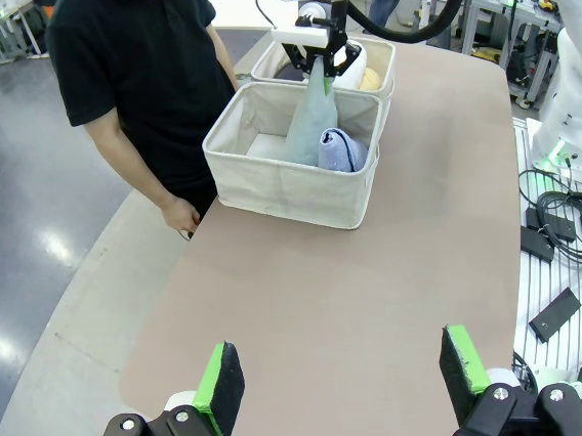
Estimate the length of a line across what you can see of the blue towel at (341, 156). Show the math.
Physical span ≈ 5.7 cm
Edge pixels: (340, 170), (345, 133)
Apparent span = √((345 - 340)² + (170 - 133)²) = 37 px
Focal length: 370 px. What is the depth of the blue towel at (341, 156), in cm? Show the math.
Depth = focal length × physical span / apparent span = 370 × 5.7 / 37 = 57.0 cm
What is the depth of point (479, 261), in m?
0.612
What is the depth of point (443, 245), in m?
0.635
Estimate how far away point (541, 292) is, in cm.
72.3
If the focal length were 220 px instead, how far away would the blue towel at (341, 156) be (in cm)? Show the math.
Depth = focal length × physical span / apparent span = 220 × 5.7 / 37 = 33.9 cm
